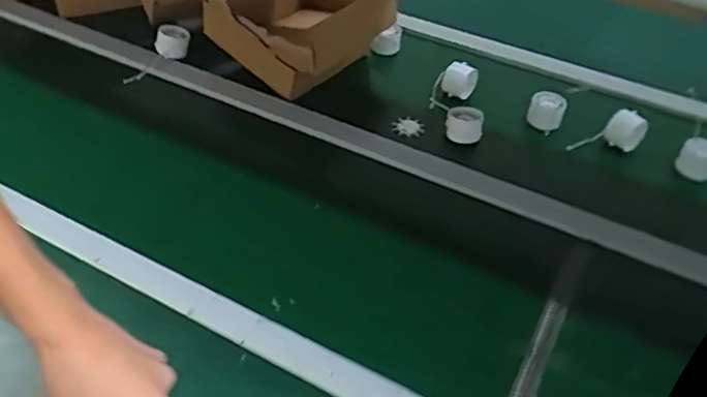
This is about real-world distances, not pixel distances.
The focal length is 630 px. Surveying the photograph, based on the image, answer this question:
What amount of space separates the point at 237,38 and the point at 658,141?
624 mm

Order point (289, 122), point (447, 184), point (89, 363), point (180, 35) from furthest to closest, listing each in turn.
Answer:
point (180, 35) → point (289, 122) → point (447, 184) → point (89, 363)

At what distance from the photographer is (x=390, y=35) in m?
1.043

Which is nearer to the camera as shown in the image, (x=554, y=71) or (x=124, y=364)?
(x=124, y=364)

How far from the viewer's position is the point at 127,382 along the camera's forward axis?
449 millimetres

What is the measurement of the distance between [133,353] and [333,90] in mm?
677

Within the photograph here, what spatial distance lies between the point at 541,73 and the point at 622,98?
0.135 metres

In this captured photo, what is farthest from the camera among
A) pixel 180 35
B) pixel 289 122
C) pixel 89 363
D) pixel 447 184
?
pixel 180 35

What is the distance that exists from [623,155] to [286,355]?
1.800 feet

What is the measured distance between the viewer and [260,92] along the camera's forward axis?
97.5 centimetres

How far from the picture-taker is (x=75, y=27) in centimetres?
108.1

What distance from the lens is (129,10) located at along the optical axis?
108.9 cm

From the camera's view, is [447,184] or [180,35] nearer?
[447,184]

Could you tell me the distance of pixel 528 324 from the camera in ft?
2.256

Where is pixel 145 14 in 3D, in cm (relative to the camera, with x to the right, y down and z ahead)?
(-35.8, -31.5, 108.5)

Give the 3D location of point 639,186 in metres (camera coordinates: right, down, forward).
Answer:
(0.390, -0.016, 0.861)

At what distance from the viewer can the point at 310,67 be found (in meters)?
0.883

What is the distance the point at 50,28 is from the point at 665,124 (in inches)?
38.43

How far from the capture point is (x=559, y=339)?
690mm

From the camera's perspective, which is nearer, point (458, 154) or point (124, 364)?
point (124, 364)

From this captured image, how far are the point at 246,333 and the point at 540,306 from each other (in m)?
0.321

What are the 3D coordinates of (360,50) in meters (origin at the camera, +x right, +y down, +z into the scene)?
(0.009, -0.200, 0.853)

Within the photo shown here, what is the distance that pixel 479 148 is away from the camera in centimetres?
91.1
